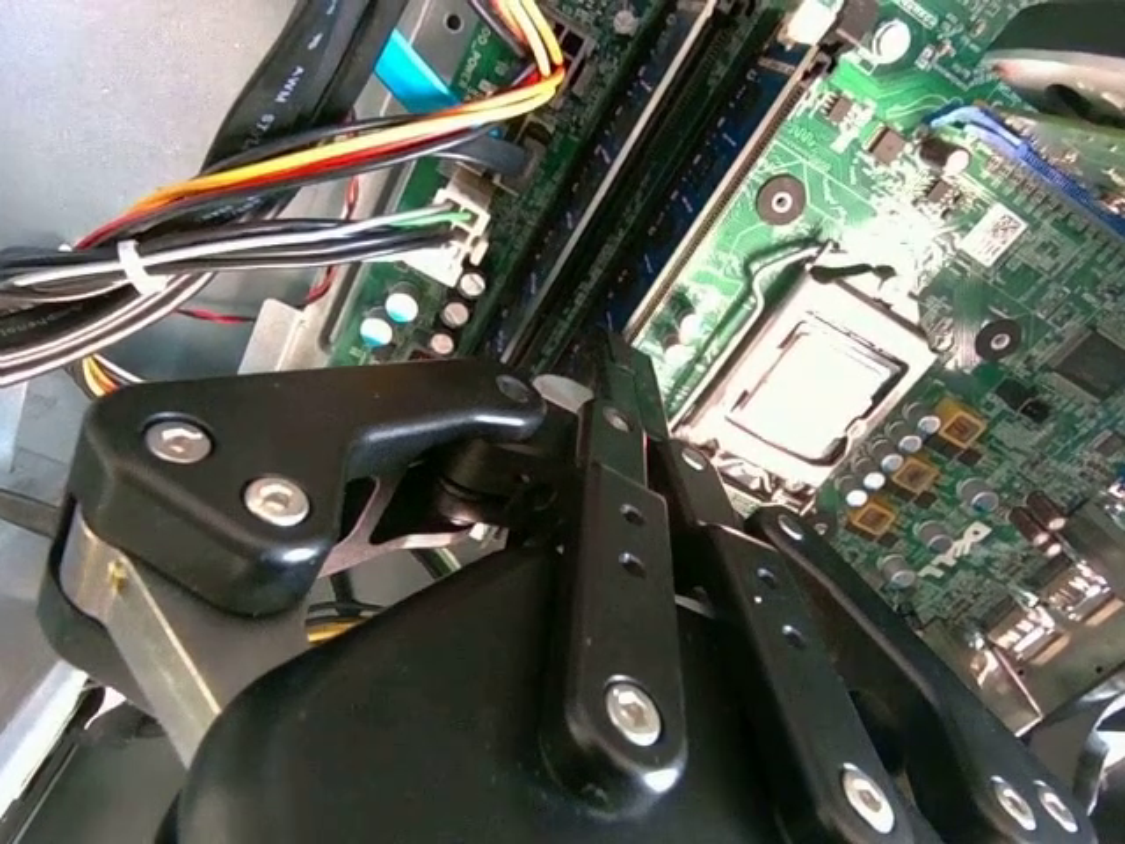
**Question:** Wider than 4 cm? I mean the processor socket at 811,378.
**Answer:** yep

